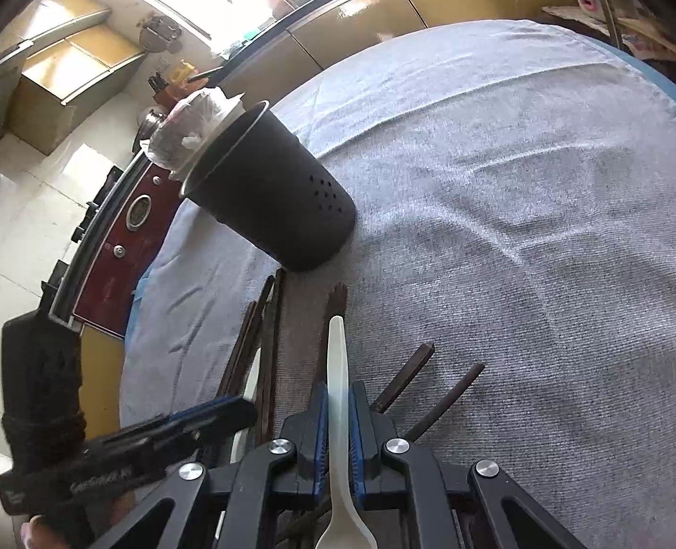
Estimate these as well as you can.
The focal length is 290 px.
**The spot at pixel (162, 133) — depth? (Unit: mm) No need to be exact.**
It's roughly 348 mm from the lens.

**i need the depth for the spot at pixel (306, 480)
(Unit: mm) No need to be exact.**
62 mm.

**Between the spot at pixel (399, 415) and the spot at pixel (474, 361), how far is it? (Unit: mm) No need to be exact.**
The distance is about 44 mm.

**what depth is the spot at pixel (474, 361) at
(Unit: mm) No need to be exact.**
Around 116 mm.

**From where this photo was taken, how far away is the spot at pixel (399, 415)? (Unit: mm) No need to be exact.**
The camera is 123 mm from the spot at pixel (399, 415).

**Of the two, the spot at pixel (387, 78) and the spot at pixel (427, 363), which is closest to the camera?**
Closer: the spot at pixel (427, 363)

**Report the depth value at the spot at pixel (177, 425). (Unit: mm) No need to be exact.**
The depth is 90 mm.

